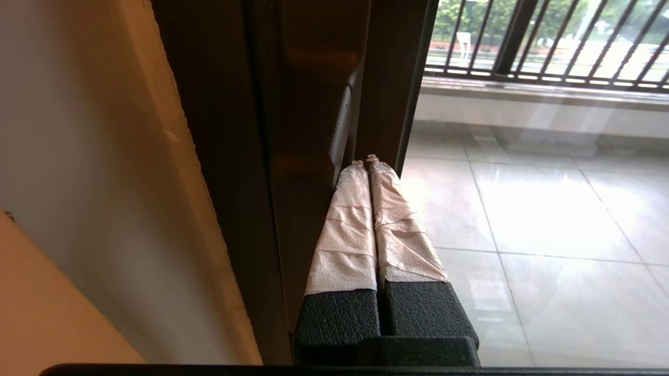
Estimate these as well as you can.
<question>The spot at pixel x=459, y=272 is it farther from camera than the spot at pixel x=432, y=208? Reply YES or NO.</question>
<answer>NO</answer>
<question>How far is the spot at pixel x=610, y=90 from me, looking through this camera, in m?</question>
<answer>Estimated at 1.73m.</answer>
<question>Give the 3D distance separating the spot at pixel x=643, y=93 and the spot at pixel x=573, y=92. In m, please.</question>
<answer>Close to 0.34m.</answer>
